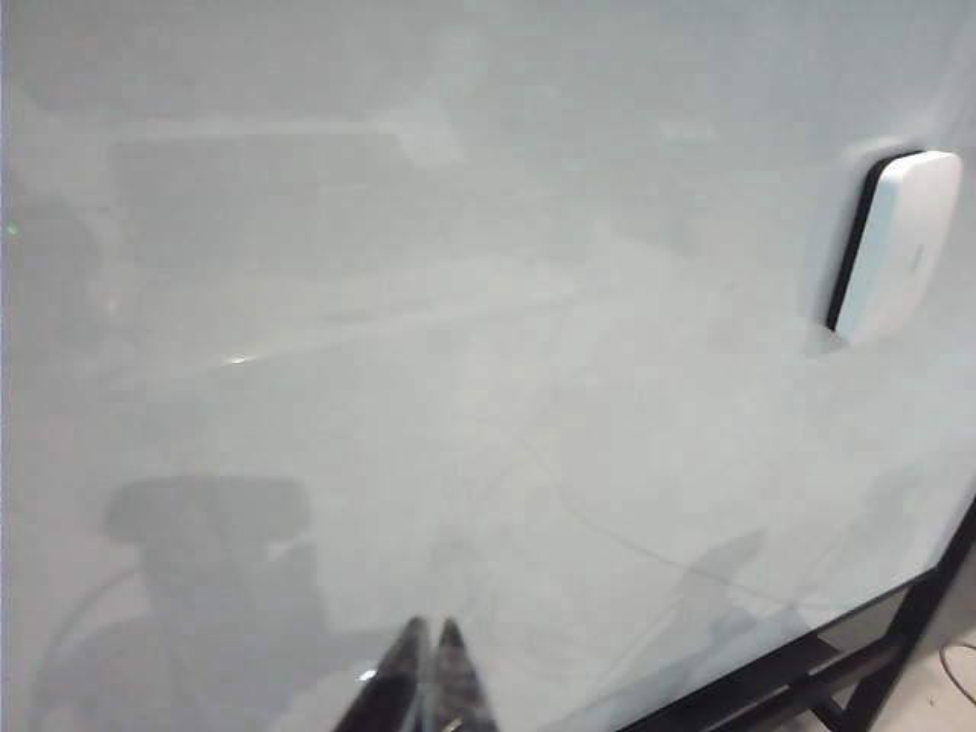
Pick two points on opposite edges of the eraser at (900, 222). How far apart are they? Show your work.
True size ≈ 13.2 cm
Endpoints: (866, 342), (921, 149)
Size in the image = √((921 - 866)² + (342 - 149)²) = 201 px
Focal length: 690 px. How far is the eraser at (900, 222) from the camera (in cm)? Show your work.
Distance = focal length · true size / size in the image = 690 · 13.2 / 201 = 45.3 cm
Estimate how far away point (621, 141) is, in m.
0.323
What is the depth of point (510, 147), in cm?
30.0
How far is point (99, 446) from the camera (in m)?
0.283
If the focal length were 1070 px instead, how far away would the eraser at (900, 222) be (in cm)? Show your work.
Distance = focal length · true size / size in the image = 1070 · 13.2 / 201 = 70.3 cm
